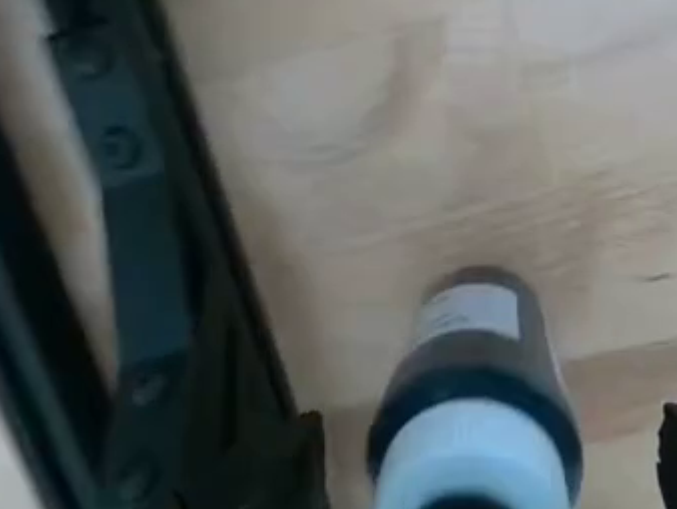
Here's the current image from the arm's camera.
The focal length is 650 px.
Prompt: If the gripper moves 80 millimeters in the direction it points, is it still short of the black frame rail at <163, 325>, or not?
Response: no

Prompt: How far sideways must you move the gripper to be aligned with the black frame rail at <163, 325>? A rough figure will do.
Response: 7 centimeters left

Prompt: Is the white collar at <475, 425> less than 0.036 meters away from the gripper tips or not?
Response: yes

